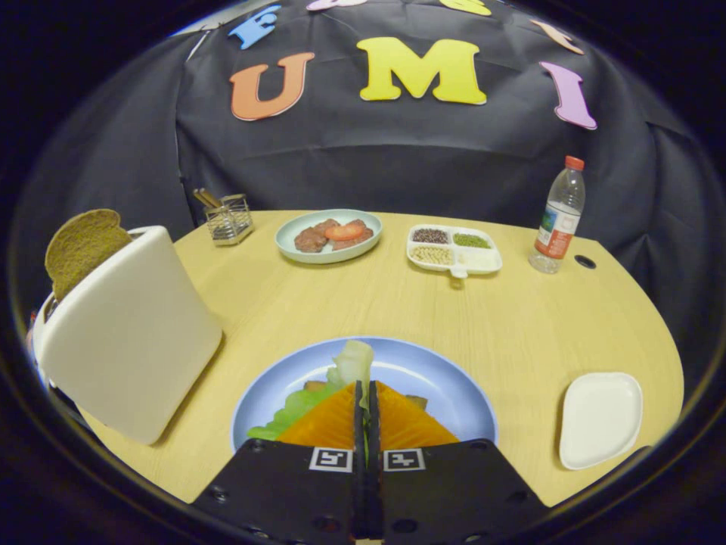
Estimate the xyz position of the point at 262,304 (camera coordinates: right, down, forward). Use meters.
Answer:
(-0.140, 0.050, 0.316)

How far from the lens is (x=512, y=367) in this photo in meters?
0.198

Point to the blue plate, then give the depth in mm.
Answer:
(439, 378), 186 mm

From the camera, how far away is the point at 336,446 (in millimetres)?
70

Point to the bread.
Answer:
(417, 401)

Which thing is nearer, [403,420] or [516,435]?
[403,420]

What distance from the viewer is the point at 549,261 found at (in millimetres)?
331

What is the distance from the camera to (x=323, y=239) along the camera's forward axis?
0.443m

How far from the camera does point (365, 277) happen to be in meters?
0.362

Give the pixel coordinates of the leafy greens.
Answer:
(349,365)

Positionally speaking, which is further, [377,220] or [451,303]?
[377,220]

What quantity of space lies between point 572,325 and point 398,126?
65.6 centimetres

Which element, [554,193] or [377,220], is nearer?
[554,193]

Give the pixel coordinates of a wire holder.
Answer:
(229, 217)

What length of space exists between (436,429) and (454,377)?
0.112 metres

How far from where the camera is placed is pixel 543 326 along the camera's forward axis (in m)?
0.241

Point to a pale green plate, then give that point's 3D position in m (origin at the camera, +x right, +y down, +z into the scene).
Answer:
(327, 235), at (-0.066, -0.078, 0.447)

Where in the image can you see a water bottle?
[558,216]

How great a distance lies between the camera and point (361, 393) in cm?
11.9

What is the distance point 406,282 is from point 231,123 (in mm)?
823

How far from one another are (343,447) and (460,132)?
0.734 metres

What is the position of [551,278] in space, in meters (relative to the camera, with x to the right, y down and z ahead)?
(0.324, 0.011, 0.327)

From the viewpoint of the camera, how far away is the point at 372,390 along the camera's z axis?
123 millimetres
